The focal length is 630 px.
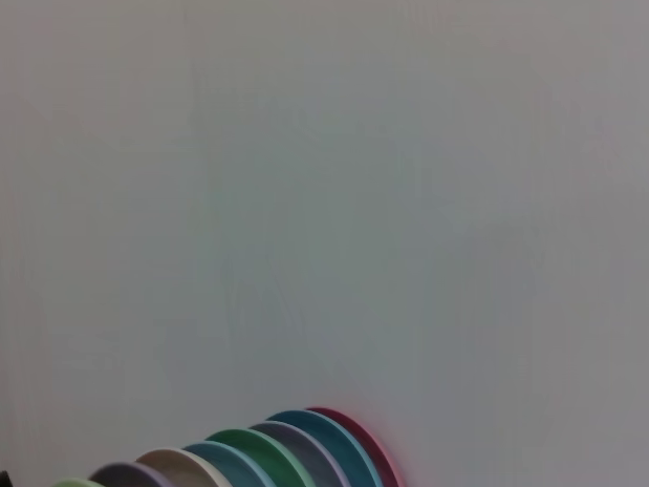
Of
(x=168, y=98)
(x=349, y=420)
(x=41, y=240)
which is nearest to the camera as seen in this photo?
(x=349, y=420)

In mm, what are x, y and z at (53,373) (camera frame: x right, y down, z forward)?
(-404, 194, 960)

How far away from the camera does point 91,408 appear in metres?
0.903

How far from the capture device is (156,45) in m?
0.744

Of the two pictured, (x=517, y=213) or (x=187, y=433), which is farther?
(x=187, y=433)

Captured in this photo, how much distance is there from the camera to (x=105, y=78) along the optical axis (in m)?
0.806

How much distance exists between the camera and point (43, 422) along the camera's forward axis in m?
0.981

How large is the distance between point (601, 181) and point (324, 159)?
257 mm

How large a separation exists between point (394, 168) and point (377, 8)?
5.62 inches

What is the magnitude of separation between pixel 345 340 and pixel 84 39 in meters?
0.521

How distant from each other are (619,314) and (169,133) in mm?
521

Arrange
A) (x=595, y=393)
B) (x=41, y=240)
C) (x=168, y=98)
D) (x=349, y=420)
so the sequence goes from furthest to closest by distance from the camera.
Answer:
(x=41, y=240)
(x=168, y=98)
(x=349, y=420)
(x=595, y=393)

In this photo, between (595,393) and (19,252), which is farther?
(19,252)

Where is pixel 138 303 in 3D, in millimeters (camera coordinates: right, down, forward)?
(-239, 78, 821)

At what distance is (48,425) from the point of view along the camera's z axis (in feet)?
3.187

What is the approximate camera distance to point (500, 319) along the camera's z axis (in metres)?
0.525

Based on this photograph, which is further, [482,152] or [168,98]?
[168,98]

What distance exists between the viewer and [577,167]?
1.583 feet

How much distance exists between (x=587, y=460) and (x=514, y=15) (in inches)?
13.67

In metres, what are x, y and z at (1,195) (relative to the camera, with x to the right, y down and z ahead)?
(-0.499, -0.074, 0.995)

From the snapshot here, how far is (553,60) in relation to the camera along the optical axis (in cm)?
48.8

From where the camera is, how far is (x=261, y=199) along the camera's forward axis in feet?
2.223

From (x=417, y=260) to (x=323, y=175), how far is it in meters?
0.131
